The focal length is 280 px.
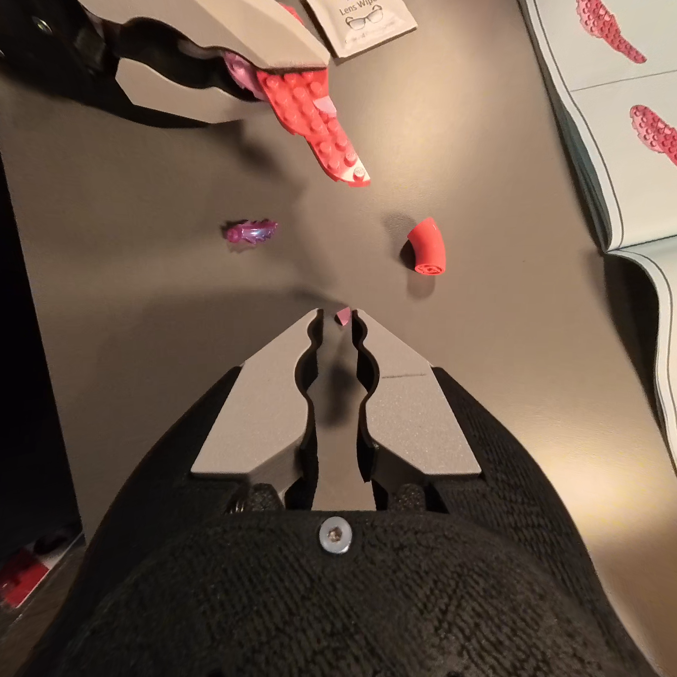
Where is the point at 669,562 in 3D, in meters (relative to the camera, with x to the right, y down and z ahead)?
(0.172, 0.117, 0.148)

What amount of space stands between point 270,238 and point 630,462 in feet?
0.756

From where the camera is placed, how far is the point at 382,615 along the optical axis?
0.041 m

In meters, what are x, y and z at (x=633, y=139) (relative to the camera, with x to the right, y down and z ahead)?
(0.169, -0.115, 0.163)

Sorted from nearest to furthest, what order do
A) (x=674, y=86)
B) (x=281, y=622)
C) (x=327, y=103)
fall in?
(x=281, y=622), (x=327, y=103), (x=674, y=86)

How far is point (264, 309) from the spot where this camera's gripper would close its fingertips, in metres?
0.040

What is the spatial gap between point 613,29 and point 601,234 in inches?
5.26

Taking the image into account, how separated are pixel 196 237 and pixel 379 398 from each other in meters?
0.139

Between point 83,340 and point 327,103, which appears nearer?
point 327,103

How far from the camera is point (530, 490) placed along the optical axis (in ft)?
0.199

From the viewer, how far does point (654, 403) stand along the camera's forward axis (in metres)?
0.157

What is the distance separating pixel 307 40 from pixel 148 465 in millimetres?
157

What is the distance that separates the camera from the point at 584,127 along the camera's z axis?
16.4 centimetres

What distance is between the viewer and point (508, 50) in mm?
175

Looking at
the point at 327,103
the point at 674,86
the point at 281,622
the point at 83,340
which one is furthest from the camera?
the point at 674,86

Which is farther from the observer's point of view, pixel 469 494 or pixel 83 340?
pixel 83 340

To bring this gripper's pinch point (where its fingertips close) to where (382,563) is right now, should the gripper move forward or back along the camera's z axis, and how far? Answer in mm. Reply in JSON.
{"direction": "back", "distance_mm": 107}

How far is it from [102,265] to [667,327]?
0.300 metres

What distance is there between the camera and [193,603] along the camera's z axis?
0.043 metres

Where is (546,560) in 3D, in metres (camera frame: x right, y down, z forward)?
(0.037, 0.039, 0.050)

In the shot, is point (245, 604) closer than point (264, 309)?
Yes

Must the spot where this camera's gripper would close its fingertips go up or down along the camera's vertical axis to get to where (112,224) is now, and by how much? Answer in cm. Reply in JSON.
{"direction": "up", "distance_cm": 4.9}

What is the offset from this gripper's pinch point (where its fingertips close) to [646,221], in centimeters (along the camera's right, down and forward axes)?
(17.2, -5.2, 0.6)

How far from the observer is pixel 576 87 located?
170 millimetres

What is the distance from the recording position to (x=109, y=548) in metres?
0.052

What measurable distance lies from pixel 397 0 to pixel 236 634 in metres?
0.287

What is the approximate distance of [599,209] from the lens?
0.166m
